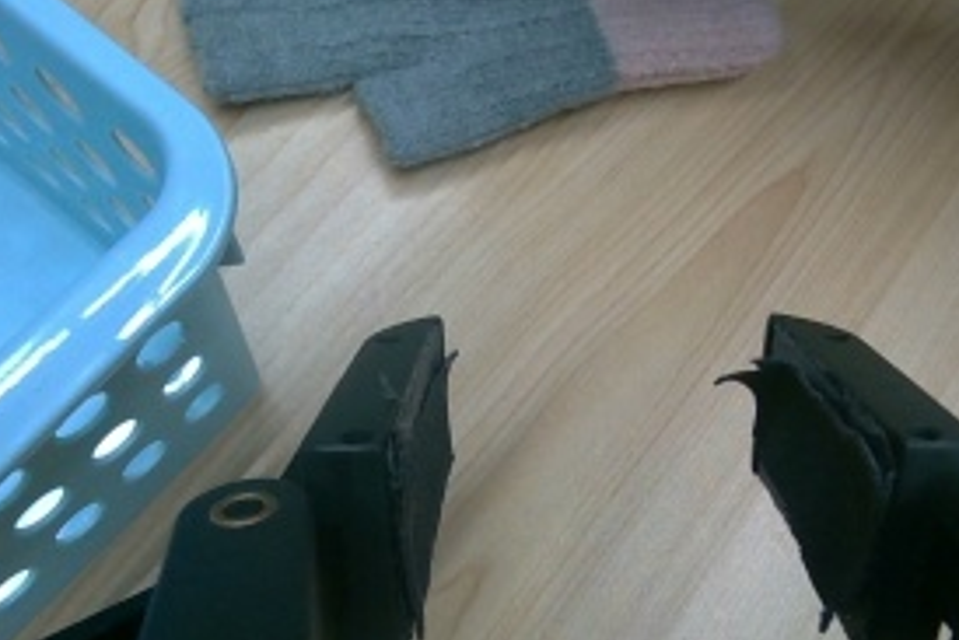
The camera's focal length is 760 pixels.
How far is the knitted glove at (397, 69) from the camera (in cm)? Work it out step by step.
Actual size: about 14.6 cm
Edge pixels: (204, 69), (743, 69)
Size in the image = 743 - 204 = 539 px
Depth = focal length * actual size / size in the image = 760 * 14.6 / 539 = 20.6 cm
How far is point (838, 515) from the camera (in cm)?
8.7
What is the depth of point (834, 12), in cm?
24.2
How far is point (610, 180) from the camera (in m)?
0.206
